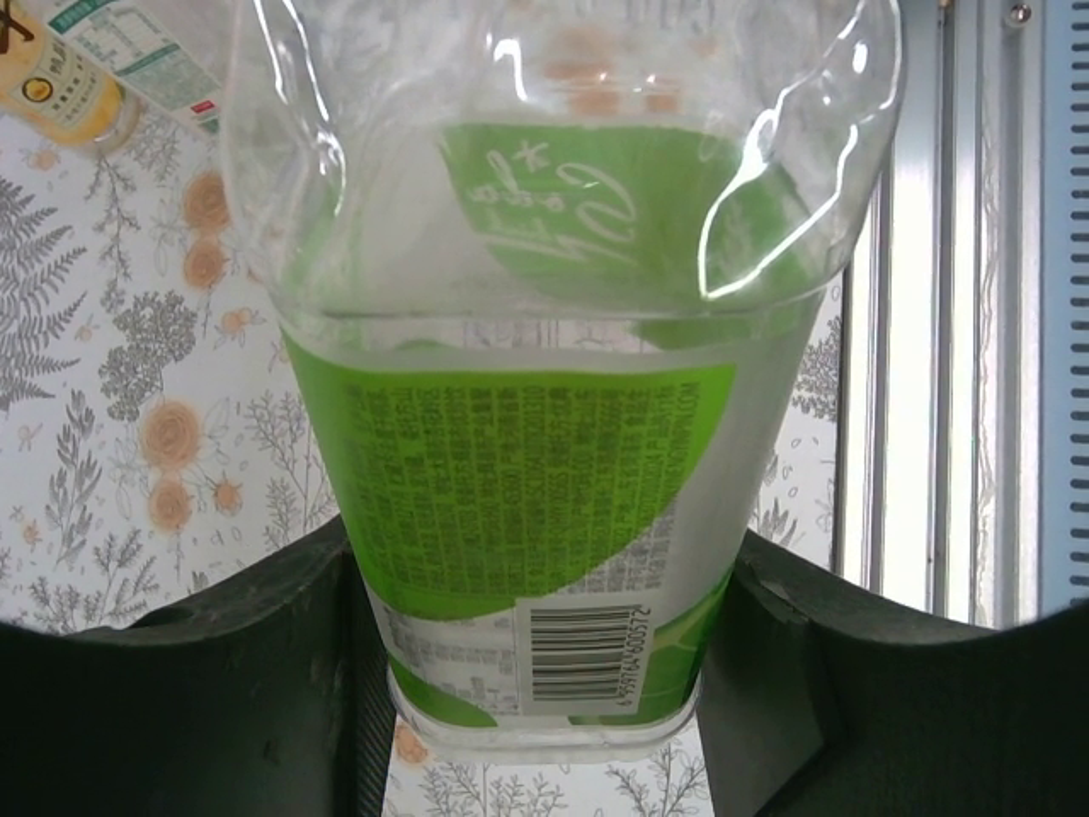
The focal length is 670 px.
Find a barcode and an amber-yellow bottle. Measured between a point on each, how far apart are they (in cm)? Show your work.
Barcode: at (584, 654), depth ~ 8.9 cm
Amber-yellow bottle: at (77, 106), depth ~ 38.9 cm
Difference across the image ~ 34.9 cm
Depth difference = 38.9 - 8.9 = 30.0 cm
Distance = sqrt(difference across the image**2 + depth difference**2) = sqrt(34.9**2 + 30.0**2) = 46.0 cm
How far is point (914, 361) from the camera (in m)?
0.334
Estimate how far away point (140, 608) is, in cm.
39.3
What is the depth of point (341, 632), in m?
0.092
